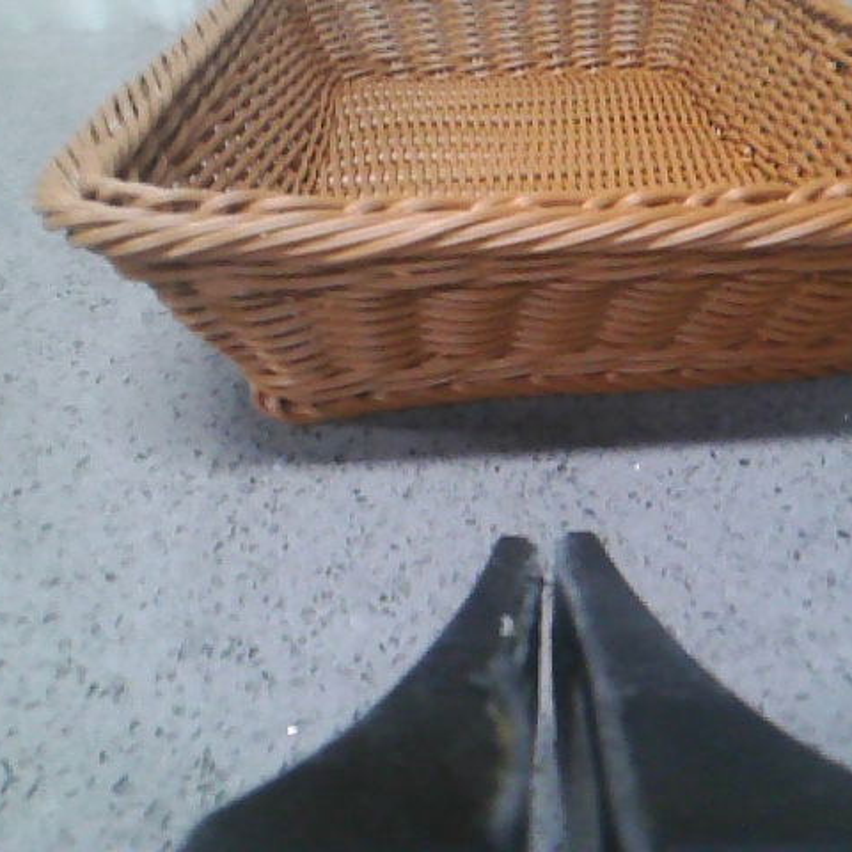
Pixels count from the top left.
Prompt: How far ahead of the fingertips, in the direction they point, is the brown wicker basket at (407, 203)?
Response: around 7.8 cm

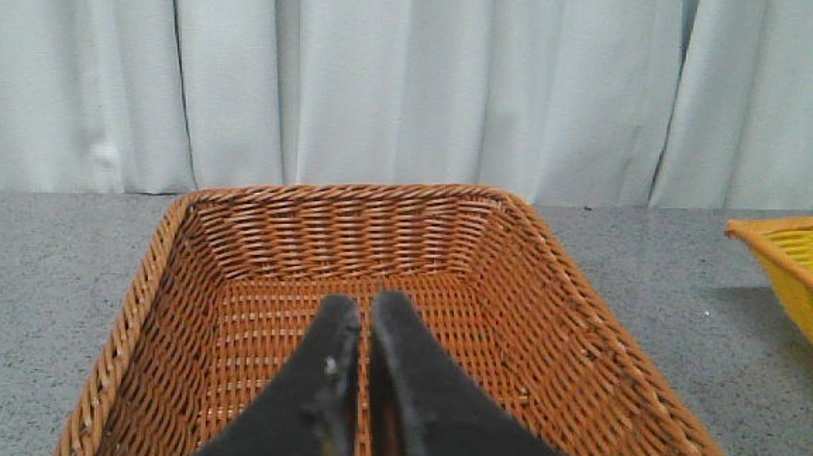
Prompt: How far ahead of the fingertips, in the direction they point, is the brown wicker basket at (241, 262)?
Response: around 33.2 cm

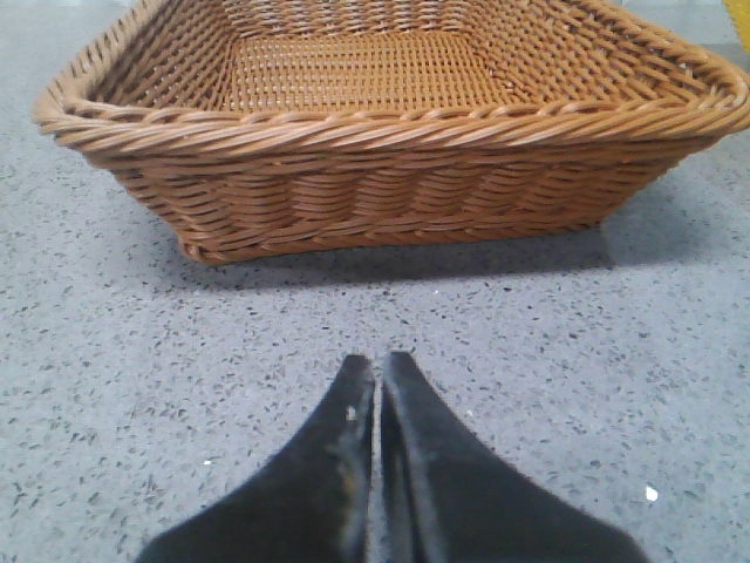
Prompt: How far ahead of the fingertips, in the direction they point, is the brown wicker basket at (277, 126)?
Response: around 7.1 cm

